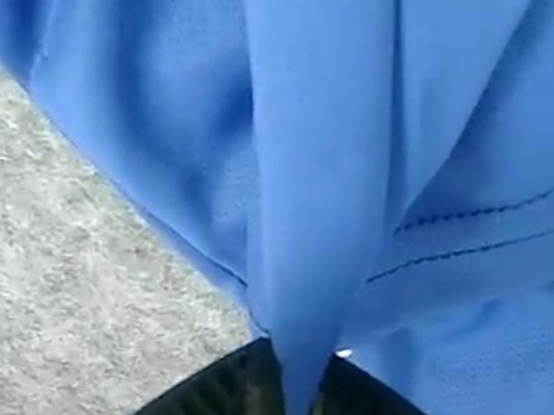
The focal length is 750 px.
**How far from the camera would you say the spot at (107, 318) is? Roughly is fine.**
176 mm.

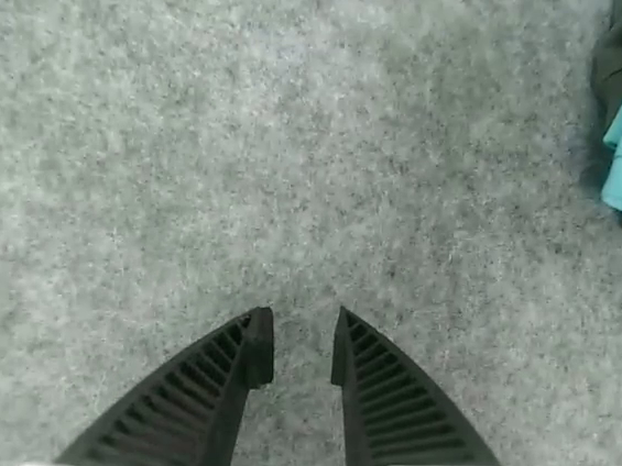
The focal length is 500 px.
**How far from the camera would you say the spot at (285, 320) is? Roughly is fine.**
135 mm.

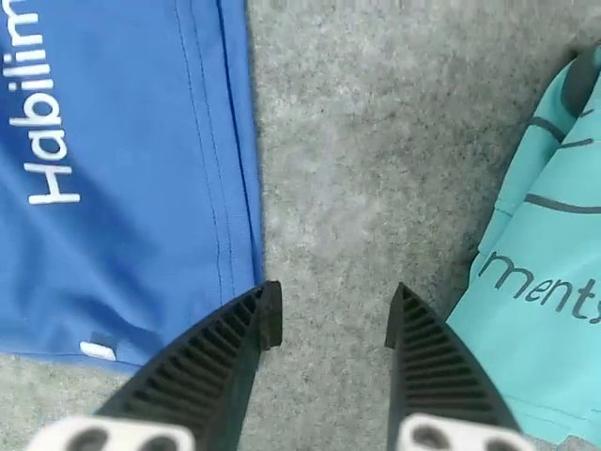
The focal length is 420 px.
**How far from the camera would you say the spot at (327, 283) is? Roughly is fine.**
215 mm.

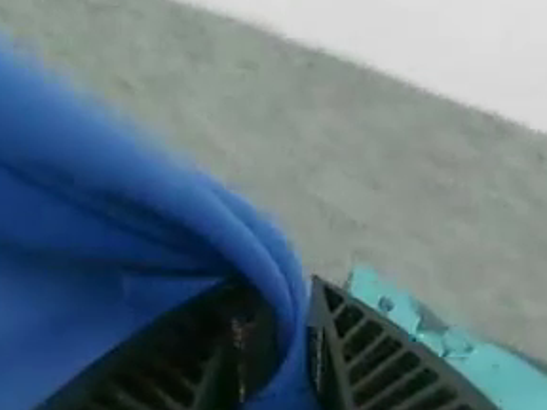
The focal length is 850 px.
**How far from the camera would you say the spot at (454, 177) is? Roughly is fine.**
595 mm.

